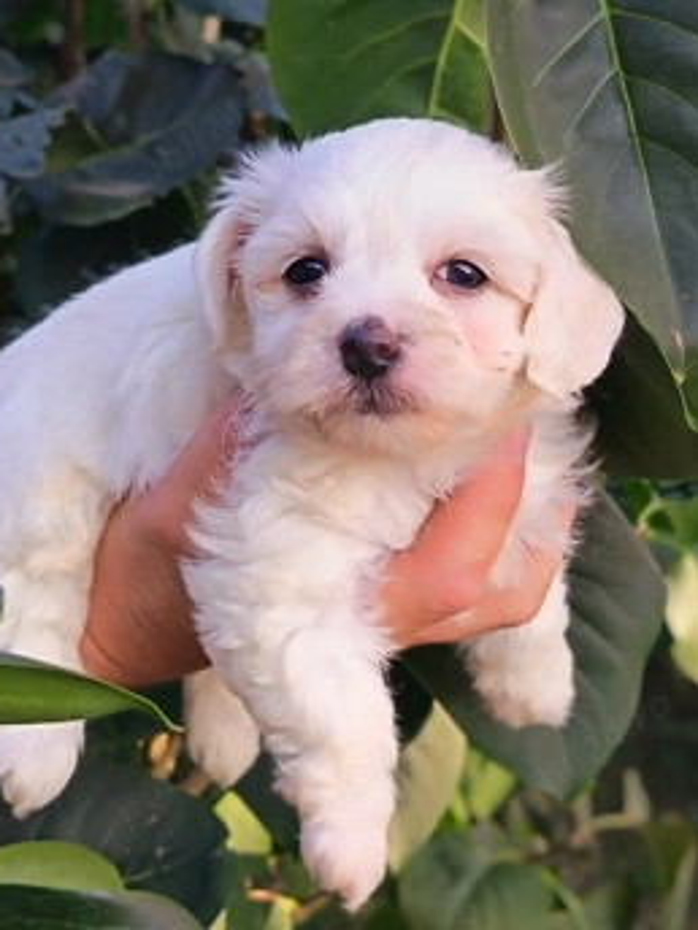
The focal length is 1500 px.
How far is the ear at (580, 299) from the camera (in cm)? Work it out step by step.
Opposite edges: (566, 230), (533, 386)
True size ≈ 4.8 cm
Apparent size = √((566 − 533)² + (386 − 230)²) = 159 px
Distance from the camera = focal length × true size ÷ apparent size = 1500 × 4.8 ÷ 159 = 45.3 cm
